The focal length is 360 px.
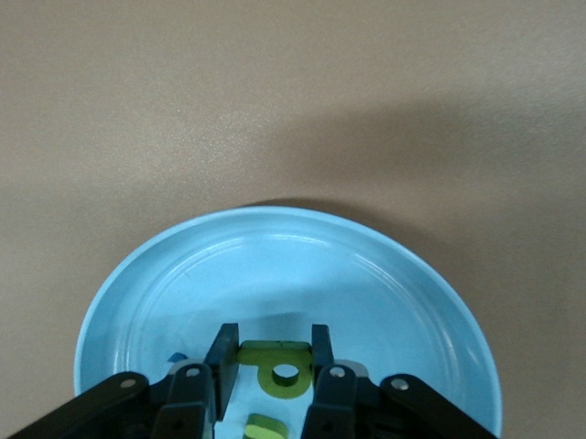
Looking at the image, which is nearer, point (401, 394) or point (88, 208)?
point (401, 394)

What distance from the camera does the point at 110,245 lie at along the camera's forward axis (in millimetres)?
186

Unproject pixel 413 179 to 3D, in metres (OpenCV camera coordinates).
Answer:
(0.054, -0.020, 0.162)

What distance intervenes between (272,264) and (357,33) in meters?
0.111

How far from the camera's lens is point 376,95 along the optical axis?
0.157m

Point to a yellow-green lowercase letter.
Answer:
(277, 364)

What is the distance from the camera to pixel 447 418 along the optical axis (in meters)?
0.094

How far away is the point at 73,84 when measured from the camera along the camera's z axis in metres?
0.170

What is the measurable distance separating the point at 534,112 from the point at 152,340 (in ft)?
0.701

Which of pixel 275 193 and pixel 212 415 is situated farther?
pixel 275 193

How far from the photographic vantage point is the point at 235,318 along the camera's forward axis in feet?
0.599

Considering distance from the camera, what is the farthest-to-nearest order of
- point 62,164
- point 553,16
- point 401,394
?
point 62,164, point 553,16, point 401,394

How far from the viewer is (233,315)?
18.2 cm

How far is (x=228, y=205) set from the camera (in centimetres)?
17.4

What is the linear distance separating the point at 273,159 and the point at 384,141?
52 mm

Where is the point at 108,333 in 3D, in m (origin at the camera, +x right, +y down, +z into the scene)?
(-0.095, 0.056, 0.178)

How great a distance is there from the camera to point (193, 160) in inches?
6.75

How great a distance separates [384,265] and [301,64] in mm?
97
